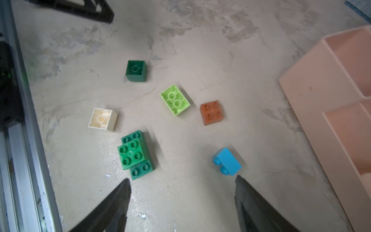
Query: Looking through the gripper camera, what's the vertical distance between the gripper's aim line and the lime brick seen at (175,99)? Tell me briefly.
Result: Roughly 0.9 cm up.
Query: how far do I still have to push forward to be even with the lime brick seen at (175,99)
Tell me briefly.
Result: Around 15.0 cm to go.
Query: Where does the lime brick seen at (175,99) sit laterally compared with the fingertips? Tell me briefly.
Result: Just about 1.6 cm left.
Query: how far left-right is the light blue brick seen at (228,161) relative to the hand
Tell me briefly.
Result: 6.1 cm right.
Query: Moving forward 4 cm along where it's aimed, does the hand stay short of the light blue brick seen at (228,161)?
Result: yes
